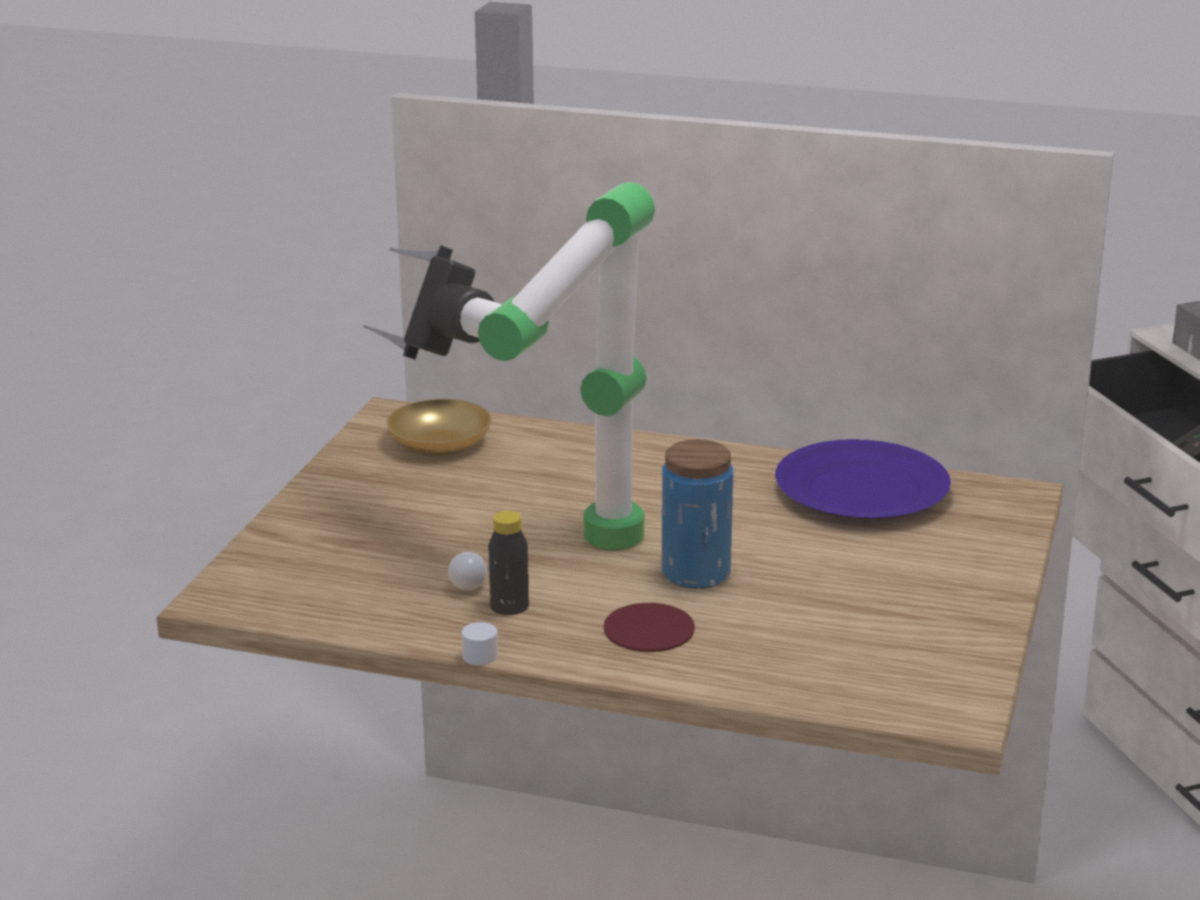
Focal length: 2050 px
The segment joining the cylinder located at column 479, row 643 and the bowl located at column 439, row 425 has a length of 0.58m.
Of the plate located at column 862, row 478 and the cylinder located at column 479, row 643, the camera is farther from the plate.
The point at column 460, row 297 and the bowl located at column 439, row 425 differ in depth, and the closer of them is the point at column 460, row 297.
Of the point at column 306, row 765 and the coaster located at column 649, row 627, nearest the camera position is the coaster located at column 649, row 627.
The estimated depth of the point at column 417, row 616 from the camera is 2.24m.
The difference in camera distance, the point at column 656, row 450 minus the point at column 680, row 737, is -0.42m.
